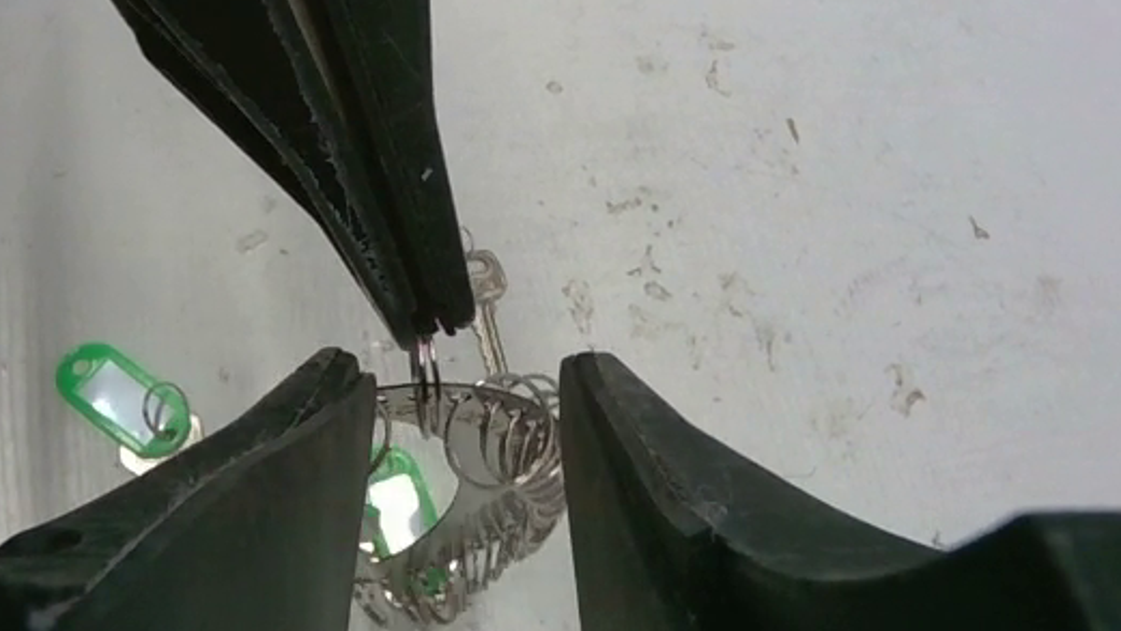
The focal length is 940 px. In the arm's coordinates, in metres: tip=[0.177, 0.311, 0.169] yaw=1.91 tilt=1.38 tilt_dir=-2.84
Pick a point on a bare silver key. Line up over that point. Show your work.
Bare silver key: pixel (498, 278)
Going straight down, the gripper lands at: (365, 568)
Gap right in the image ≈ 0.044 m
Gap up in the image ≈ 0.106 m
Image right, in the arm's axes = (cos(yaw), sin(yaw)) = (cos(1.91), sin(1.91)) = (-0.333, 0.943)
Image up, in the arm's axes = (-sin(yaw), cos(yaw)) = (-0.943, -0.333)
Move = gap right * image right + gap up * image up = 0.044 * (-0.333, 0.943) + 0.106 * (-0.943, -0.333) = (-0.115, 0.006) m
Target = tip + move = (0.177, 0.311) + (-0.115, 0.006) = (0.062, 0.317) m
Length of the move = sqrt((-0.115)^2 + 0.006^2) = 0.115 m
Lined up before the move (within 0.02 m)? 0.115 >= 0.02, so no
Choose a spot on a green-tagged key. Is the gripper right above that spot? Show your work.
Green-tagged key: pixel (136, 408)
Going straight down, the gripper lands at: (365, 568)
Gap right in the image ≈ -0.078 m
Gap up in the image ≈ 0.048 m
Image right, in the arm's axes = (cos(yaw), sin(yaw)) = (cos(1.91), sin(1.91)) = (-0.333, 0.943)
Image up, in the arm's axes = (-sin(yaw), cos(yaw)) = (-0.943, -0.333)
Move = gap right * image right + gap up * image up = -0.078 * (-0.333, 0.943) + 0.048 * (-0.943, -0.333) = (-0.019, -0.090) m
Target = tip + move = (0.177, 0.311) + (-0.019, -0.090) = (0.158, 0.221) m
Length of the move = sqrt((-0.019)^2 + (-0.090)^2) = 0.092 m
Lined up (within 0.02 m)? 0.092 >= 0.02, so no
